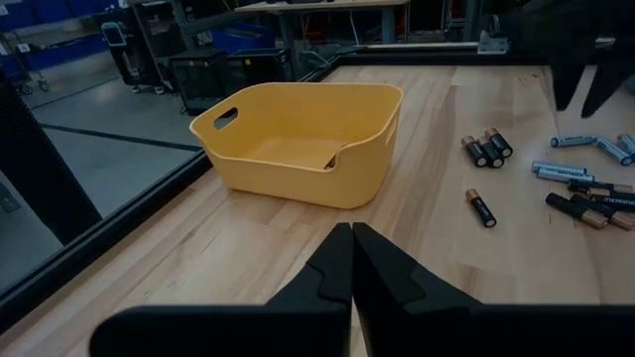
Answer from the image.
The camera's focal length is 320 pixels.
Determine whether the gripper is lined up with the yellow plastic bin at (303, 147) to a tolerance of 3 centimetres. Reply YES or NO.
NO
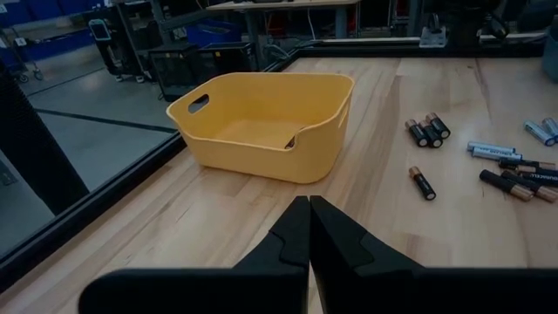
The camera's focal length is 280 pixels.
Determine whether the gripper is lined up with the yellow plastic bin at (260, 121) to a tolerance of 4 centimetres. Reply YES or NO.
NO
